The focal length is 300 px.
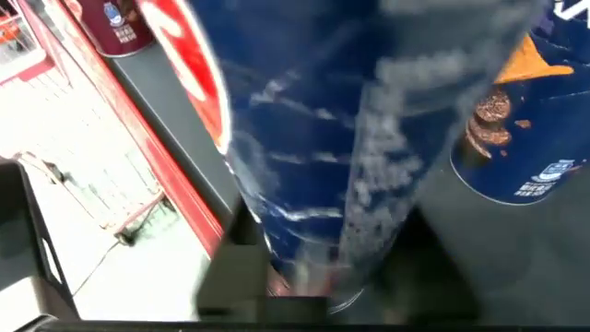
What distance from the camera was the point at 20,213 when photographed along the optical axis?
15.88 inches

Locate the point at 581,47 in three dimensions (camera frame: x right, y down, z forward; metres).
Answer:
(0.111, -0.045, 0.115)

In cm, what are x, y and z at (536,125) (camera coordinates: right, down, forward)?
(11.9, -1.9, 14.6)

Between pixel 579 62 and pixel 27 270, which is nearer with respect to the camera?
pixel 579 62

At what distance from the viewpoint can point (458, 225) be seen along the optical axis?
18.6cm

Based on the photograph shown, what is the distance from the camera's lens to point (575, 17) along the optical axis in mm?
110

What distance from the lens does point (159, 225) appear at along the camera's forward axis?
1097 millimetres

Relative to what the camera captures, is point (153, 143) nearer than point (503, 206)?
No

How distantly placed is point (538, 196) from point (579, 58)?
0.098 m

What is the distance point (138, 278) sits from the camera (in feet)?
3.321

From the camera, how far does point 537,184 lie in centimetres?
17.2

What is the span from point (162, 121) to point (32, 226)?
299 millimetres

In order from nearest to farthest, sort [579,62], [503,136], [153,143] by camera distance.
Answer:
[579,62], [503,136], [153,143]

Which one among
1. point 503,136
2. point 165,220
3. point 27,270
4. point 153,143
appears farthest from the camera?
point 165,220

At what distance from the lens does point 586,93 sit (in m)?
0.125

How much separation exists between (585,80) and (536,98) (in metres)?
0.018

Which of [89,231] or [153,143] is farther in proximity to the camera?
[89,231]

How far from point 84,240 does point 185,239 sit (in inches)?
15.61

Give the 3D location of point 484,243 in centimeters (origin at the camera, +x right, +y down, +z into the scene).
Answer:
(11.6, 4.7, 17.9)

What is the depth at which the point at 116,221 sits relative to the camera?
1.096 metres

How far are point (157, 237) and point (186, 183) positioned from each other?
0.979m

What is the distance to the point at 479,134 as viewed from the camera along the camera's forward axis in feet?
0.571
